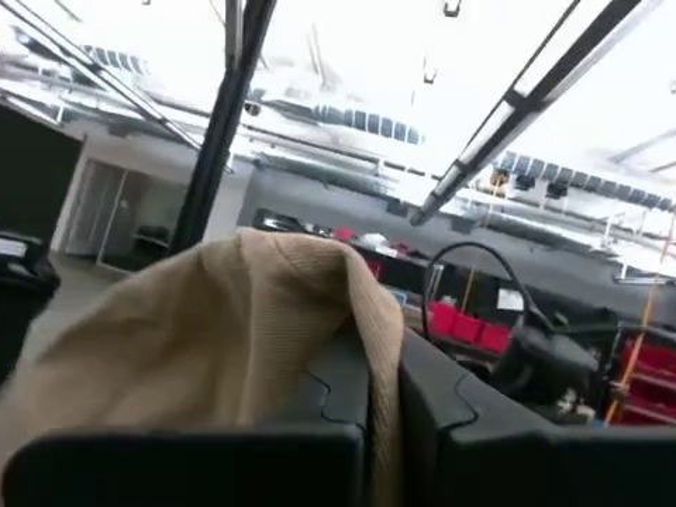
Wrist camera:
### Please report the distance between the lens and the spot at (233, 378). In cm, please. Format: JSON
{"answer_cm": 12}

### which one closer to camera, the spot at (400, 31) or the spot at (568, 162)? Format: JSON
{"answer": "spot at (400, 31)"}

### What's the 3D distance the spot at (596, 444) to the spot at (603, 178) in cm? Format: JSON
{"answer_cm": 495}

